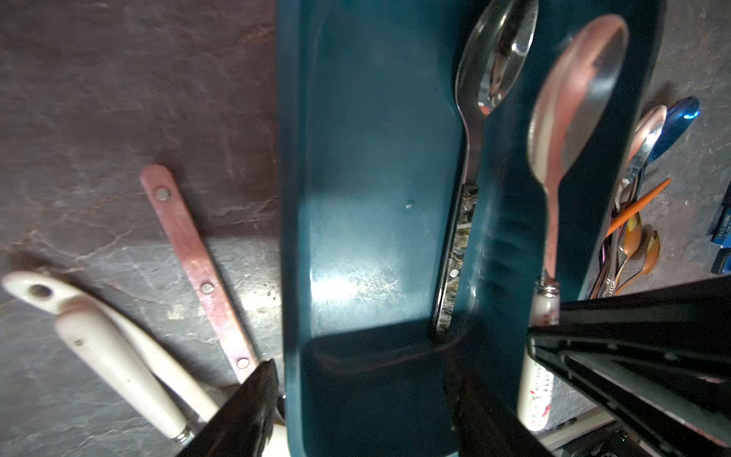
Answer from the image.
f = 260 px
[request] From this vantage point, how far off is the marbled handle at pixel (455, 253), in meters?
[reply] 0.175 m
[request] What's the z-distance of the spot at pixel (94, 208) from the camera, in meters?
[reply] 0.113 m
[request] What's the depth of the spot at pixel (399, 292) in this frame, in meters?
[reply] 0.179 m
